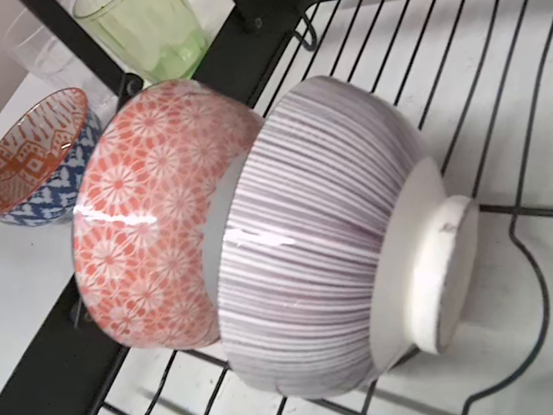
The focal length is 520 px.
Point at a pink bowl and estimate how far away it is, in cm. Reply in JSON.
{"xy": [161, 213], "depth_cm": 18.5}
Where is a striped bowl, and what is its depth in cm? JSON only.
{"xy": [313, 236], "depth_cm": 14.5}
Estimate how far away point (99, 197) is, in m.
0.189
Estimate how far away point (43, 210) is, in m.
0.376
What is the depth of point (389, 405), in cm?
21.2
